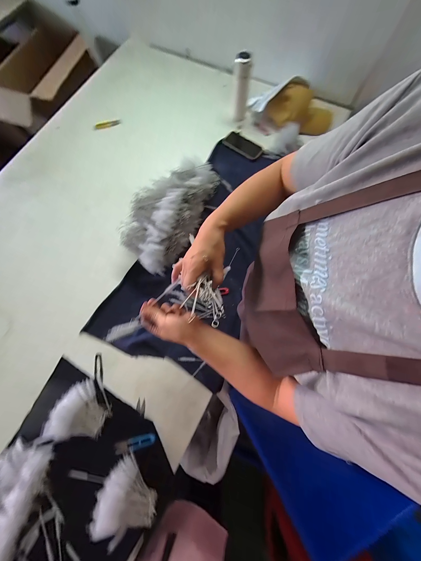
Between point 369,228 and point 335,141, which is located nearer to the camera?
point 369,228

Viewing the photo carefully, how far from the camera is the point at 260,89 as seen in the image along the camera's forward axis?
95.2cm

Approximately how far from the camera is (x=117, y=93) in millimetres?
887

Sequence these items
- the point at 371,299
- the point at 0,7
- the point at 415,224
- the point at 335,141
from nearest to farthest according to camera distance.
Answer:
the point at 415,224, the point at 371,299, the point at 335,141, the point at 0,7

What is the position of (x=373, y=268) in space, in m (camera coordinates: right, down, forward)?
(0.143, -0.010, 0.173)

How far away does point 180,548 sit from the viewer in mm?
522

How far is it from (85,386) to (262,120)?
46.67 inches

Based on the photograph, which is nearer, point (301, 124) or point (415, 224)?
point (415, 224)

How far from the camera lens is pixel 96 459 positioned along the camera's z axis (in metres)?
0.585

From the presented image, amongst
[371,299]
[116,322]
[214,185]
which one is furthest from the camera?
[214,185]

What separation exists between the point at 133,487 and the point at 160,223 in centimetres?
72.3

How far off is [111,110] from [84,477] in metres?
1.403

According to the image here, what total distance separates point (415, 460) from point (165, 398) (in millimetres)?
592

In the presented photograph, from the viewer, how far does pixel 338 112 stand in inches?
31.34

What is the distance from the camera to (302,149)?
30.6cm

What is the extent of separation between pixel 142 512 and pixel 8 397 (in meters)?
0.519

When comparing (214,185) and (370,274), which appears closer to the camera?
(370,274)

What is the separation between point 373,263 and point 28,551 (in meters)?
0.981

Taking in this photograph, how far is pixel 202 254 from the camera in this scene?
0.307m

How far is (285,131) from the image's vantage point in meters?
0.804

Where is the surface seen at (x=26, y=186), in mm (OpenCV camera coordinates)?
(-737, -376, 786)

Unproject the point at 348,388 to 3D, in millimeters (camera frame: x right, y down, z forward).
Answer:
(131, 103, 187)

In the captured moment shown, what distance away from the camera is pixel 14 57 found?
1016 mm
